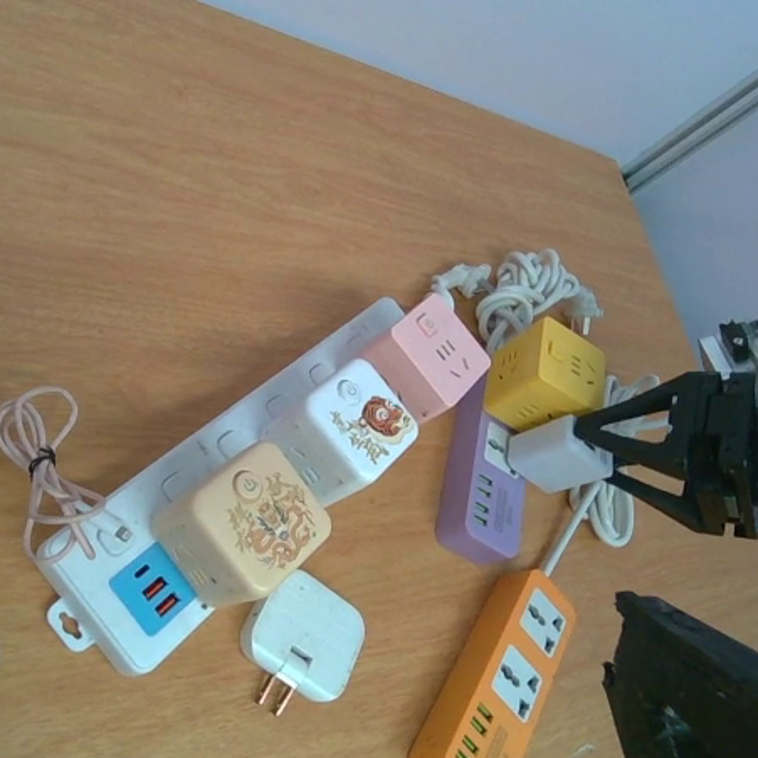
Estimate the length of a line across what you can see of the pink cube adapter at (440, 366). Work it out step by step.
Real span ≈ 5.9 cm
Endpoints: (400, 319), (464, 394)
Apparent span = √((464 - 400)² + (394 - 319)²) = 99 px
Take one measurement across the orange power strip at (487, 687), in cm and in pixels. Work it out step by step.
Real span ≈ 6.0 cm
Endpoints: (449, 672), (541, 709)
Apparent span = √((541 - 449)² + (709 - 672)²) = 99 px
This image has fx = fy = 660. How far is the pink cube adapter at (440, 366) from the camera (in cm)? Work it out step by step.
Distance from the camera = focal length · real span / apparent span = 660 · 5.9 / 99 = 39.3 cm
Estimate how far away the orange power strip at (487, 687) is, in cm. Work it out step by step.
Distance from the camera = focal length · real span / apparent span = 660 · 6.0 / 99 = 40.0 cm
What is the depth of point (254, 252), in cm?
47.2
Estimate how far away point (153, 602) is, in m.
0.316
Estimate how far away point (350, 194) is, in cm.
54.9
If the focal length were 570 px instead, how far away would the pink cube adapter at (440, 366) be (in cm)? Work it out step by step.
Distance from the camera = focal length · real span / apparent span = 570 · 5.9 / 99 = 34.0 cm
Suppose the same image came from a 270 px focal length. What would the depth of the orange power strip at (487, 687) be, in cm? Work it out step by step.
Distance from the camera = focal length · real span / apparent span = 270 · 6.0 / 99 = 16.4 cm
